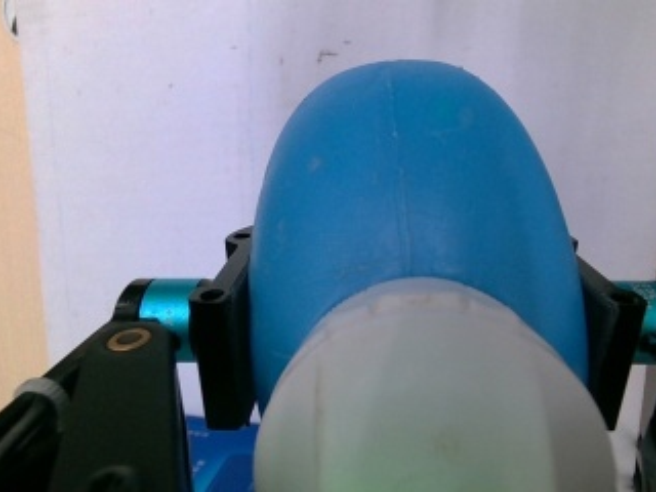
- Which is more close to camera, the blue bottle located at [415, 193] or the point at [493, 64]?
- the blue bottle located at [415, 193]
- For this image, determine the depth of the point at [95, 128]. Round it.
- about 38 centimeters
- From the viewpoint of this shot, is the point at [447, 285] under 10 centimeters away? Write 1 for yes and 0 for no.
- 1
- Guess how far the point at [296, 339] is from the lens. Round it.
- about 8 centimeters
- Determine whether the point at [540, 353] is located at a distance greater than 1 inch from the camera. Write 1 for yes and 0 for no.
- 1
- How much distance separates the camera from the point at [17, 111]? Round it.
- about 41 centimeters
